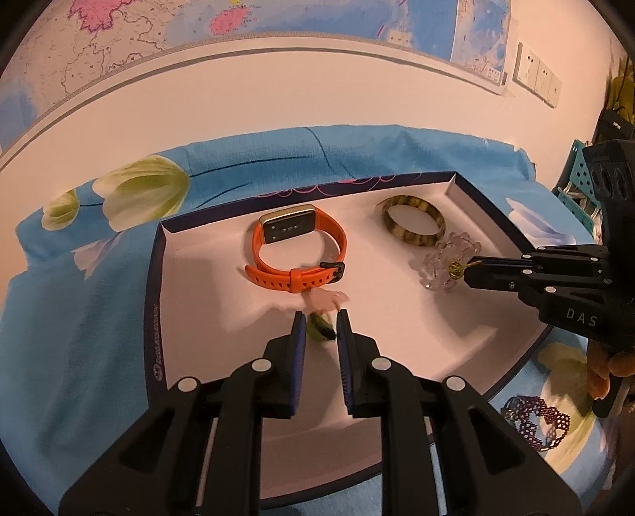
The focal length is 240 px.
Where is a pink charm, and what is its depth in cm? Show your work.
Pixel: (327, 299)
Edges: (302, 297), (341, 305)
Size in pixels = √((341 − 302)² + (305 − 297)²) = 40 px
True size ≈ 2.5 cm
Depth = focal length × true size ÷ size in pixels = 240 × 2.5 ÷ 40 = 15.0 cm
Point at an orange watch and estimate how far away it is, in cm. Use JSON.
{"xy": [297, 246], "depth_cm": 18.3}
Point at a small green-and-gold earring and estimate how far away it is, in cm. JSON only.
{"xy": [457, 269], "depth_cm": 16.8}
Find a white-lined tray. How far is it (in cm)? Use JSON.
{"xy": [190, 285], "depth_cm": 15.3}
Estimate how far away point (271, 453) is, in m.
0.091
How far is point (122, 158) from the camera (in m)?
0.191
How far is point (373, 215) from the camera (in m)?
0.213
